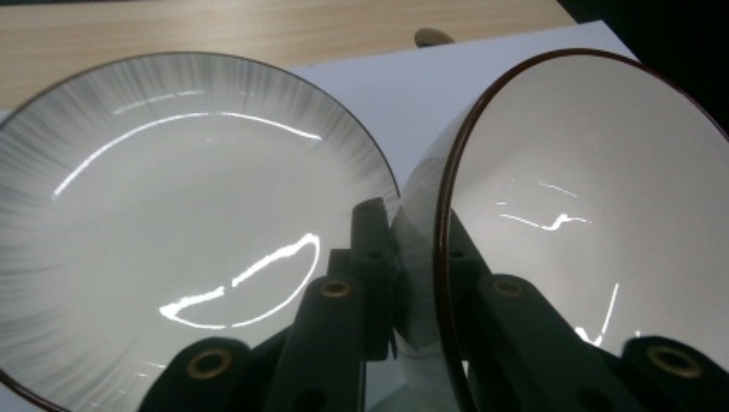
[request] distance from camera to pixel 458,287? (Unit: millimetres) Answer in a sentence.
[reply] Seen from the camera, pixel 458,287 lies at a depth of 72 mm.
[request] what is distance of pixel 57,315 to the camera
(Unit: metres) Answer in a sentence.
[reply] The distance from the camera to pixel 57,315 is 0.144 m.
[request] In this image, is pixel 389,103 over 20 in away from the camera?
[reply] No
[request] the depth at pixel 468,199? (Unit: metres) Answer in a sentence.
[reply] Looking through the camera, pixel 468,199 is about 0.140 m away.
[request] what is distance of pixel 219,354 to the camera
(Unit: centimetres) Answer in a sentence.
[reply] The z-distance from the camera to pixel 219,354 is 5.7 cm.
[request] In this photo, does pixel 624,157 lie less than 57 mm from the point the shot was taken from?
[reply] No
